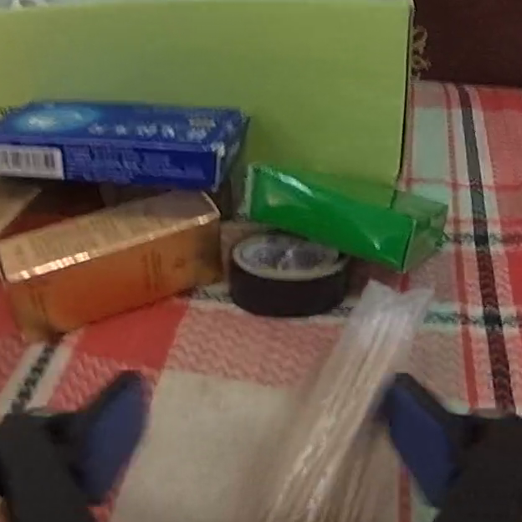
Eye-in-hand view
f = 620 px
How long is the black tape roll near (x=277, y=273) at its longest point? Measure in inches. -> 1.7
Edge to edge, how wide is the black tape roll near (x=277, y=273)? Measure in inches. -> 1.2
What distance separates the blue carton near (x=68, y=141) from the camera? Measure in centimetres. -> 23.6
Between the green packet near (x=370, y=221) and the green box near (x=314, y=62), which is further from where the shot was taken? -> green box
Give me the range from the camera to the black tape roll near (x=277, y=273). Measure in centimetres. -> 21.6
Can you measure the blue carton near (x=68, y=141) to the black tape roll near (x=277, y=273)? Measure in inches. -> 3.9
